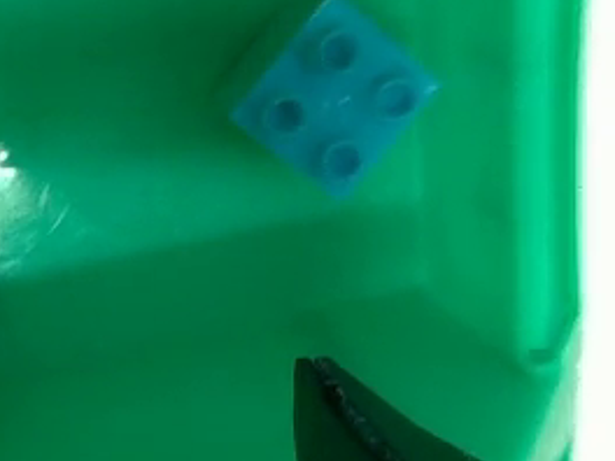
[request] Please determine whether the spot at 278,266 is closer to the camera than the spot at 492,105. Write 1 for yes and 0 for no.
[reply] 0
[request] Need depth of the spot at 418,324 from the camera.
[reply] Roughly 0.218 m.
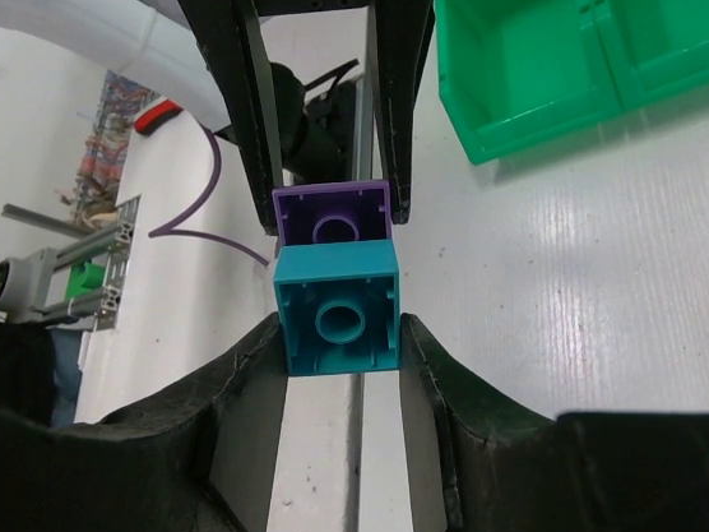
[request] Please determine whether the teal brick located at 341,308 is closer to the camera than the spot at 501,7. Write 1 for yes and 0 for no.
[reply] 1
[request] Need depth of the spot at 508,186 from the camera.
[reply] Roughly 0.428 m.
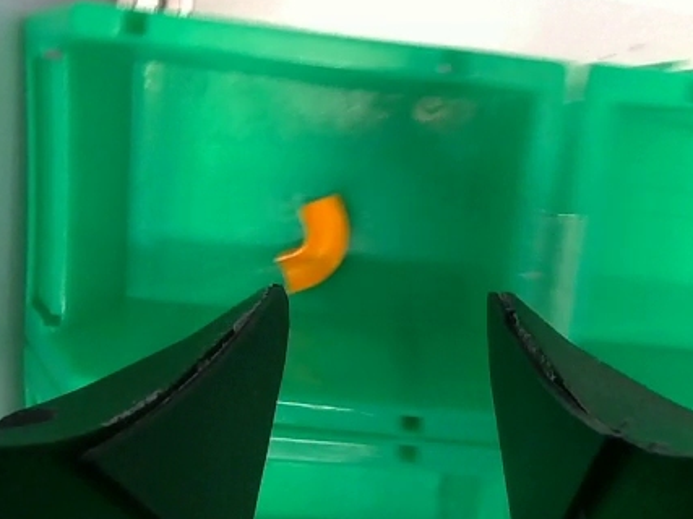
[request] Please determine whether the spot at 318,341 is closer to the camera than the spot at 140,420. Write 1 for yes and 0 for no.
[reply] 0
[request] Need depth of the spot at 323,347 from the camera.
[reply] Roughly 0.245 m.
